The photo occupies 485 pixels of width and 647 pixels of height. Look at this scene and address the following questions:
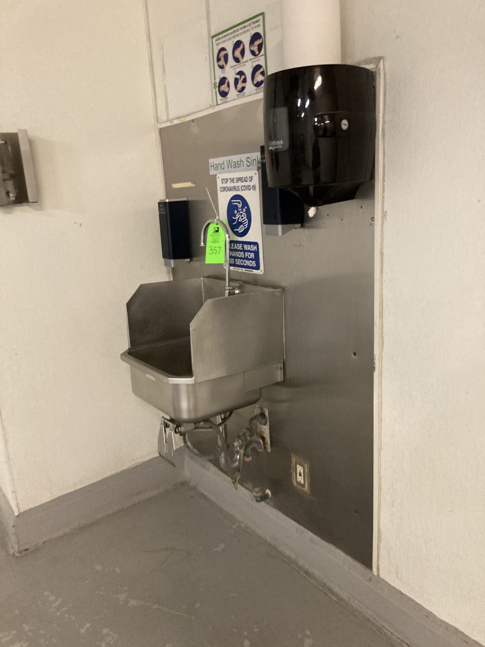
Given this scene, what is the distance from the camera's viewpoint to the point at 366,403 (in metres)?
1.33

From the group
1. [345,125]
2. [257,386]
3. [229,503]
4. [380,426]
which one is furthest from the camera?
[229,503]

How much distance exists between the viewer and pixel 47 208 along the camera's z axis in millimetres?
1709

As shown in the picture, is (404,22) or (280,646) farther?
(280,646)

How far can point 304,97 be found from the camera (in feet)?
3.48

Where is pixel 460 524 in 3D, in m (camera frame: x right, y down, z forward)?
(0.51, 0.47, 1.18)

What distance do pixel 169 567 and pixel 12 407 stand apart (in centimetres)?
76

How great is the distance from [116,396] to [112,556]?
57cm

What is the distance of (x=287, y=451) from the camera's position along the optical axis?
5.41 feet

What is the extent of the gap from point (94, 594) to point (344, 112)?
155 cm

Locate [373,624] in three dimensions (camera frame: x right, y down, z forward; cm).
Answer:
(36, 83, 141)

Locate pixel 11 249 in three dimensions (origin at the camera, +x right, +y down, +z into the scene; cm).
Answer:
(-75, -24, 166)

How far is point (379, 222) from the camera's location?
3.92 feet

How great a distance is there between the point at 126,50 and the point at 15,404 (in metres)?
1.30

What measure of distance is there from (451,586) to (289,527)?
0.57m

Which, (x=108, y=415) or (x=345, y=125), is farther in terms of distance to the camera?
(x=108, y=415)

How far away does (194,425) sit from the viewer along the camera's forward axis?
163 cm

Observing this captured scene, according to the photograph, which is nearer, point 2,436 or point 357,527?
point 357,527

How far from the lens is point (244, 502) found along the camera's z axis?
73.5 inches

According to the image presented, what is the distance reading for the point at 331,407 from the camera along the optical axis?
1442mm

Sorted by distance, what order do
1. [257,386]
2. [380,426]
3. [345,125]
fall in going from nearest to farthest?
1. [345,125]
2. [380,426]
3. [257,386]

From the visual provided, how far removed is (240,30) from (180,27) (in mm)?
318

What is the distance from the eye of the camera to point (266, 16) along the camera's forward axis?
4.46 feet
